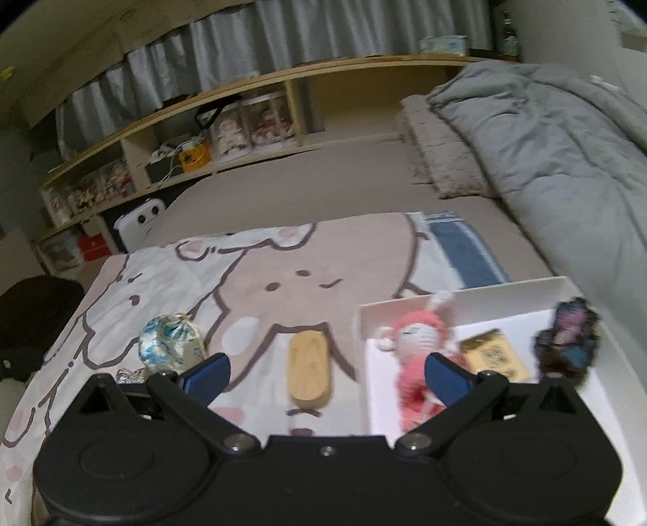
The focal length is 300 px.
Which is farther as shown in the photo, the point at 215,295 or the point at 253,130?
the point at 253,130

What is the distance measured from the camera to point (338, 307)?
39.4cm

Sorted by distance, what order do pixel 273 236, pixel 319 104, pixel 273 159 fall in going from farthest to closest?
pixel 319 104
pixel 273 159
pixel 273 236

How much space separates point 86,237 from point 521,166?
5.875ft

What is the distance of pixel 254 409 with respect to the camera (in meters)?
0.29

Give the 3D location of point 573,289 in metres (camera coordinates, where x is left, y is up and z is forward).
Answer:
(-0.292, -0.010, 0.275)

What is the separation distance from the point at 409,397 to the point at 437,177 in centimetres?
54.6

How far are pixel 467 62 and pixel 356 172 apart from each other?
1.952 ft

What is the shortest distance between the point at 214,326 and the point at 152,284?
0.21m

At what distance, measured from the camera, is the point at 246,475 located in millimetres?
46

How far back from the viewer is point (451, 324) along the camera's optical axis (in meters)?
0.33

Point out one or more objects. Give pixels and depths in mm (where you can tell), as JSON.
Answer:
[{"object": "white box", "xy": [616, 381]}, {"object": "pouch", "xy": [170, 343], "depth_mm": 309}, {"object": "gold packet", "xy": [493, 355], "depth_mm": 258}, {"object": "pillow", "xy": [440, 162], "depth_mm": 632}, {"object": "pink crochet doll", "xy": [417, 343], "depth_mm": 269}]

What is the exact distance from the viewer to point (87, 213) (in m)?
1.10

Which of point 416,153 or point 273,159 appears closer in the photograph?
point 416,153

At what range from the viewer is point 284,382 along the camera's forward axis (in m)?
0.31

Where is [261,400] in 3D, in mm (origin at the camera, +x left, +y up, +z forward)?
(74, -127, 298)

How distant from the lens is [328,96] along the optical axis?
1080 mm

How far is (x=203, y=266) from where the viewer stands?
51.9 centimetres
